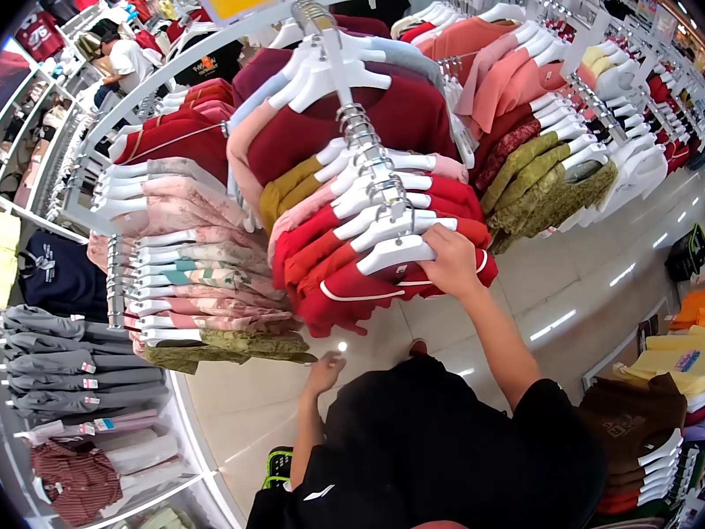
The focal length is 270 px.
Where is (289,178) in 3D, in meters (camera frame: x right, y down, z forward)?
(-0.125, -0.171, 0.512)

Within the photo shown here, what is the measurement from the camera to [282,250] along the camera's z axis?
513 millimetres

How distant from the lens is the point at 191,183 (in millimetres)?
477

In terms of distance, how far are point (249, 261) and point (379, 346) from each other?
1.089m

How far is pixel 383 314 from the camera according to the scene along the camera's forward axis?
4.870 feet

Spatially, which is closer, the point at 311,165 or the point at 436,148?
the point at 311,165

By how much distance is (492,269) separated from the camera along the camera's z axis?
18.45 inches

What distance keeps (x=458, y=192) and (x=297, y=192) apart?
33.6 cm

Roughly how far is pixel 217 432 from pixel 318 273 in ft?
6.749

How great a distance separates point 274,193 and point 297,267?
165mm

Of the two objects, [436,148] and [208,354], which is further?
[208,354]

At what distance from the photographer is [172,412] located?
1.535 meters

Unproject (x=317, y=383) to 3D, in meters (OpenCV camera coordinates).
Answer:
(-0.076, 0.255, 0.546)

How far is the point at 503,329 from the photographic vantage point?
39.0 centimetres

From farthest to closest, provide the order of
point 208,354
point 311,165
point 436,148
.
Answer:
1. point 208,354
2. point 436,148
3. point 311,165

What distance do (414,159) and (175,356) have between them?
0.794 m

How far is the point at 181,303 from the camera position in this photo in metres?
0.504

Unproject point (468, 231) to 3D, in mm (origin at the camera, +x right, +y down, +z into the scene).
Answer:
(222, -64, 491)

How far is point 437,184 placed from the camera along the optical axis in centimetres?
52.0

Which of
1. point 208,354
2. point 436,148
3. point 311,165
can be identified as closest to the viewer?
point 311,165

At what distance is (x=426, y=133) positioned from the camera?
511 millimetres

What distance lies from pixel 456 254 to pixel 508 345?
0.180m
